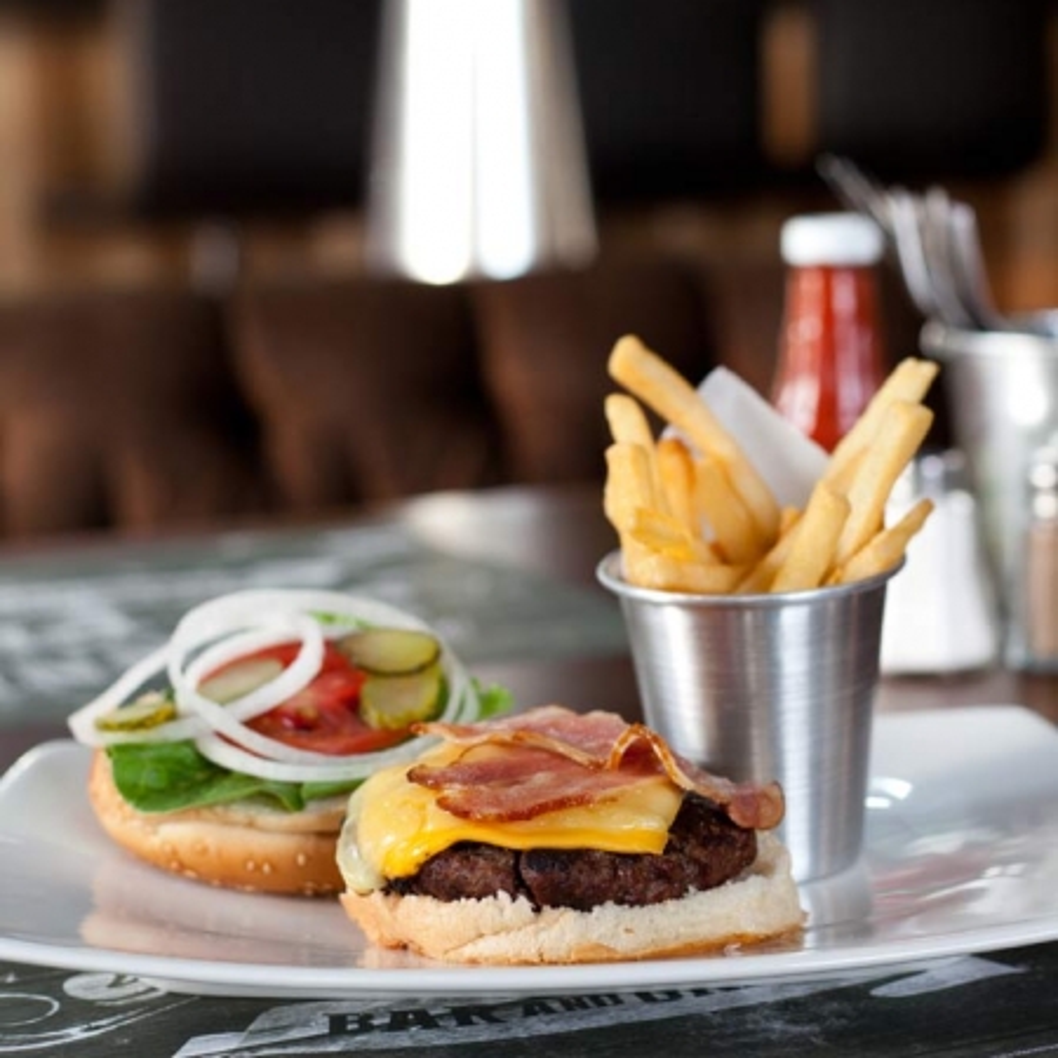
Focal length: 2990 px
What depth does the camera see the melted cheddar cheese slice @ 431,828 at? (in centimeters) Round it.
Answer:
72
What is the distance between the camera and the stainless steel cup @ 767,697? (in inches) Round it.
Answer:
31
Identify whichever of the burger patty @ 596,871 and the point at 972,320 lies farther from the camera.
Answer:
point at 972,320
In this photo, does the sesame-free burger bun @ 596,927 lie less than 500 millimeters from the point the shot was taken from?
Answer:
Nope.
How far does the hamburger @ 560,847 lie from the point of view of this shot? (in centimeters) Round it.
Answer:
72
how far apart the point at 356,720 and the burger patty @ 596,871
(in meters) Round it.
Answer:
0.16
